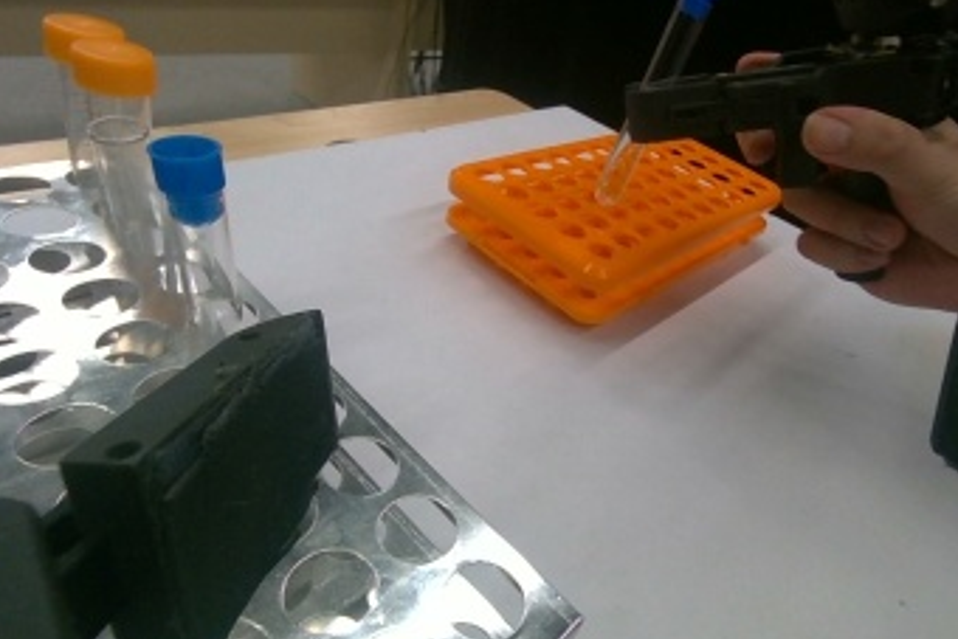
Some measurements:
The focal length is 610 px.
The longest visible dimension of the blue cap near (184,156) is 22 mm.
